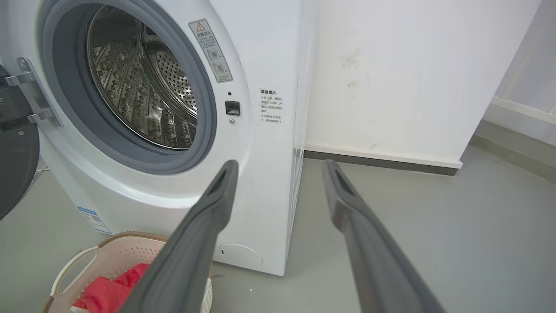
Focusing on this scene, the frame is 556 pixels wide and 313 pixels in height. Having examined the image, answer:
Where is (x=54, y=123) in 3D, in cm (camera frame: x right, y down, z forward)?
(-47.6, -6.5, 43.4)

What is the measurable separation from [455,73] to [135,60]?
3.608 ft

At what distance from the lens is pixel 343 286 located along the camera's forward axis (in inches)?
22.10

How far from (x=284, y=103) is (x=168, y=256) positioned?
9.98 inches

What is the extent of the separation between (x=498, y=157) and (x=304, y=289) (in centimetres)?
123.5

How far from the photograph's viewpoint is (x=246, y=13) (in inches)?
9.41

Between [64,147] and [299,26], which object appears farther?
[64,147]

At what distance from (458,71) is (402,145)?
1.085ft

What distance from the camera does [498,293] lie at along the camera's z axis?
525 mm

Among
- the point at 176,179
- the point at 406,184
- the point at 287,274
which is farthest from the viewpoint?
the point at 406,184

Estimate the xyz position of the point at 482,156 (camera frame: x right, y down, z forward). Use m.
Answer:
(1.072, 0.016, 1.055)

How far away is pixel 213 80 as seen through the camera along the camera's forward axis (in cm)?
31.3

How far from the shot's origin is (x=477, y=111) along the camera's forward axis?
76.9 cm

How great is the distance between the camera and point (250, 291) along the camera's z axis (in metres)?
0.55

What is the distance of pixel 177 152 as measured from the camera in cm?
49.9

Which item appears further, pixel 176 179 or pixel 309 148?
pixel 309 148

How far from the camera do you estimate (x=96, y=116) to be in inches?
18.13

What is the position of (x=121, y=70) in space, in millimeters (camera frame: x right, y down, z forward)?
(-478, -258, 640)

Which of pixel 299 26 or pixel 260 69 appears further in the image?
pixel 260 69

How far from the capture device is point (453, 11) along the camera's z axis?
0.64 meters

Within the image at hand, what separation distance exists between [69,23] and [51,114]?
0.20 metres

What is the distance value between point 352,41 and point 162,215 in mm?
809

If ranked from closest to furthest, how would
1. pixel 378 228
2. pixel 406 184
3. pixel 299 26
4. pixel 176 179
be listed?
pixel 378 228 → pixel 299 26 → pixel 176 179 → pixel 406 184
